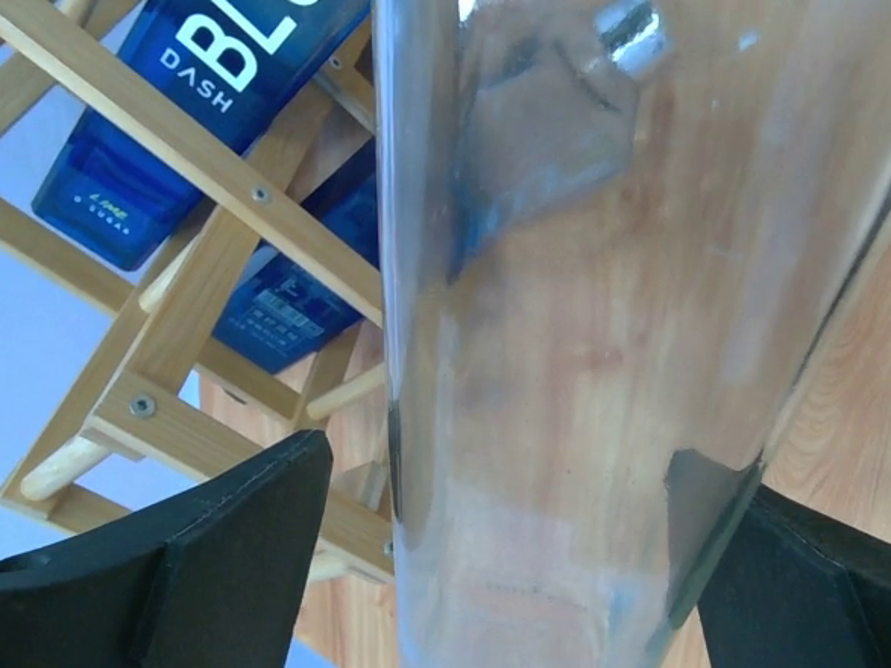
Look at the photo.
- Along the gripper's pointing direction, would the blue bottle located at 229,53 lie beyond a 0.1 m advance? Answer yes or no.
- yes
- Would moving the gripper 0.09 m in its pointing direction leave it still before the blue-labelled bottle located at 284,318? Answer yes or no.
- yes
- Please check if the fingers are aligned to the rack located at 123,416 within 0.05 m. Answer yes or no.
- no
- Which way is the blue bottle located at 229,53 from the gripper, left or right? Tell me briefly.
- Easy: left.
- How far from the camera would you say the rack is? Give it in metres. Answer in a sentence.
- The depth is 0.200 m.
